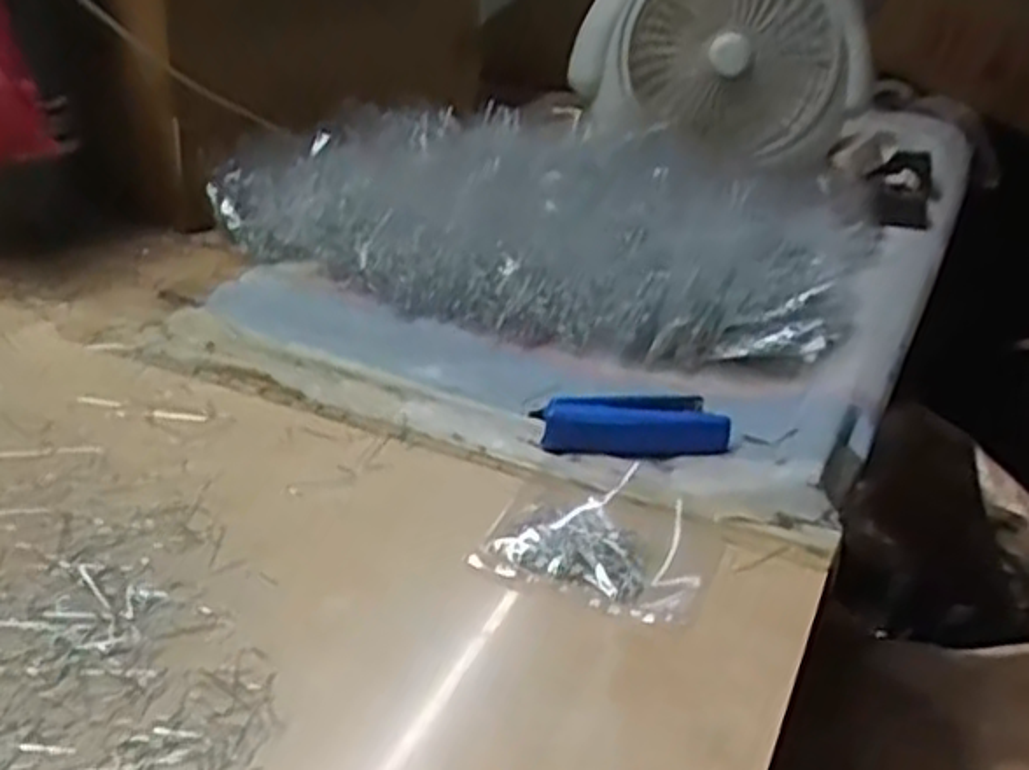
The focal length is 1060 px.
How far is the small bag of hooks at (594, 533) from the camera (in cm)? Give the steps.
Opposite edges: (508, 506), (719, 565)
Actual span: about 10.2 cm
Apparent span = sqrt((719 - 508)^2 + (565 - 506)^2) = 219 px
Distance from the camera = focal length * actual span / apparent span = 1060 * 10.2 / 219 = 49.4 cm
